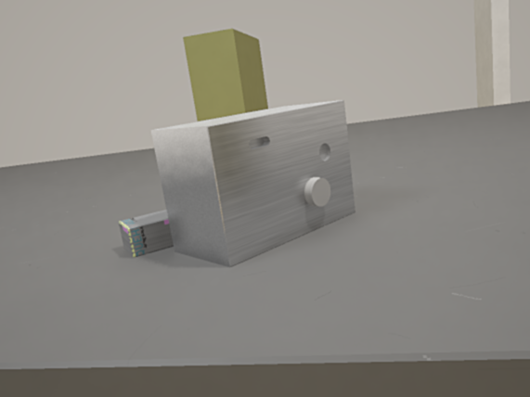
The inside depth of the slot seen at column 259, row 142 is 0.6 cm.
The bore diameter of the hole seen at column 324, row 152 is 1.2 cm.
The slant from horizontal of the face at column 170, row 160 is 90°.
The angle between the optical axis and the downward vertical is 77°.
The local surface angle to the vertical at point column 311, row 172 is 0°.
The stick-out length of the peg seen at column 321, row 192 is 0.7 cm.
